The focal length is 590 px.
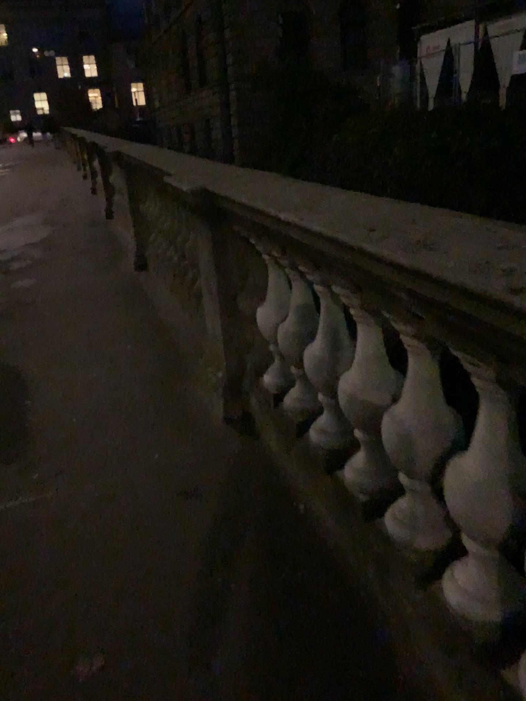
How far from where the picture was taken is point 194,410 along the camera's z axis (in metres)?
2.86

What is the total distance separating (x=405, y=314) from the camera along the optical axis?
1.17m

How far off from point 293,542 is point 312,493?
0.60ft

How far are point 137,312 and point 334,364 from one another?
9.37 ft

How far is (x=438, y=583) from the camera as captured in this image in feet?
4.34

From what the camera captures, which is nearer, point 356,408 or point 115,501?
point 356,408

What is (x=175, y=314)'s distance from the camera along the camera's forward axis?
410 centimetres

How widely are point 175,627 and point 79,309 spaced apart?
3.28 m

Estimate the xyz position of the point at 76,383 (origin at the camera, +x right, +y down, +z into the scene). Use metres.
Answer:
(-1.03, 0.23, 3.26)

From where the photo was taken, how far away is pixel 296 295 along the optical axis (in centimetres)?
209

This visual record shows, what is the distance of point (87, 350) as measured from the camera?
12.1 ft

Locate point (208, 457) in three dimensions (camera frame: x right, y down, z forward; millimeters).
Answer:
(-223, 478, 2445)

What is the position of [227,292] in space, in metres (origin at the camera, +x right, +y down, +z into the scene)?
(-0.15, -0.22, 2.56)

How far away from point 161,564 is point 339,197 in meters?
1.26

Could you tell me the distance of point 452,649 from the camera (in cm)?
127

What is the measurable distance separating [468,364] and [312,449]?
1.04 metres

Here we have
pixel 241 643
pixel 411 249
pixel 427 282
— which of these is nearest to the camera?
pixel 427 282

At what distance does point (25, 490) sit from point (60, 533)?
1.24 ft

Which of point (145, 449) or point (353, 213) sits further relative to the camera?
point (145, 449)

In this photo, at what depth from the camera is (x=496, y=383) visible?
1038 millimetres

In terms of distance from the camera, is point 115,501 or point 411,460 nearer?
point 411,460

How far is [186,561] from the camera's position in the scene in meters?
1.88

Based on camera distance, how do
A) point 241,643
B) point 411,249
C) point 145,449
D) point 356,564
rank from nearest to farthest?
1. point 411,249
2. point 241,643
3. point 356,564
4. point 145,449
